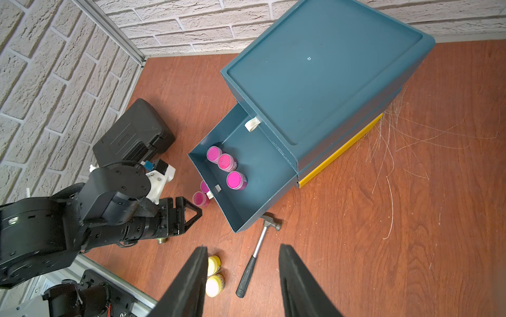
How far across, left or right, is the hammer from the jaws? I need it in cm. A rough figure will do.
Right by 5cm
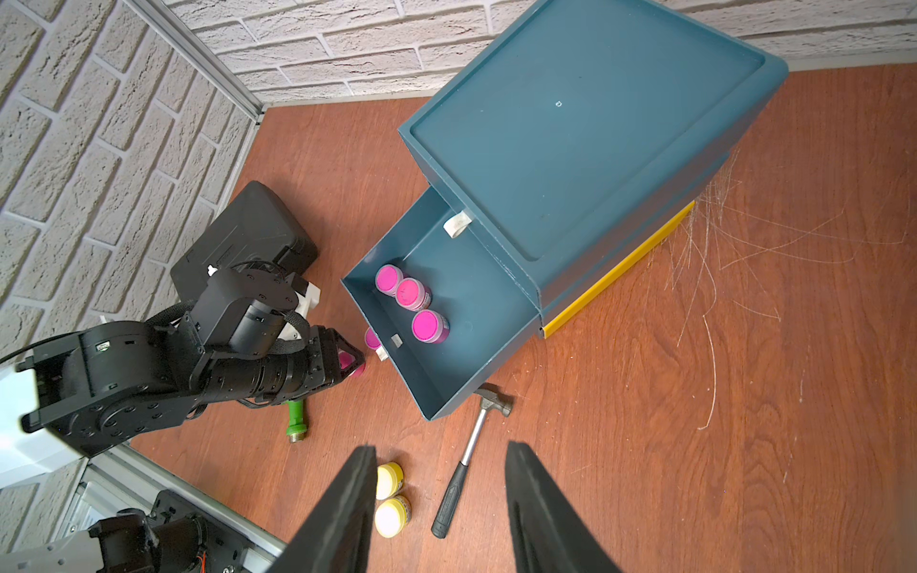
How far across, left or right, is the hammer from the jaws? I need it in cm. A rough figure will do.
Right by 6cm
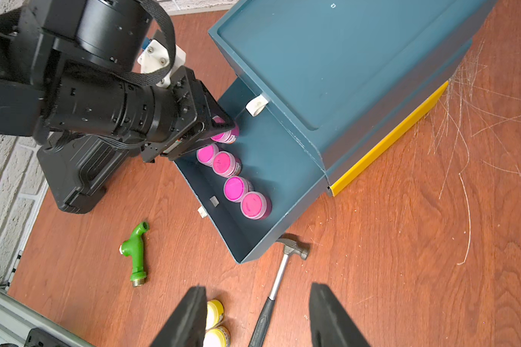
How far across, left or right, is the hammer from the jaws? I need it in cm. A rough figure will do.
Right by 5cm
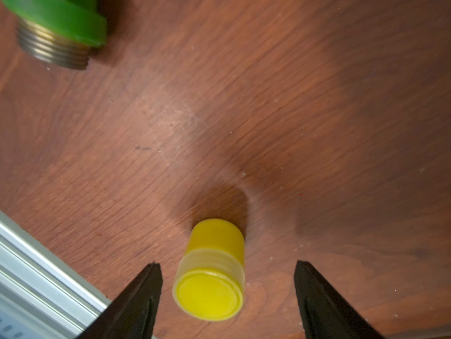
How far across, left or right, is the green pipe fitting from the jaws? I need it in cm. A rough figure will do.
Left by 5cm
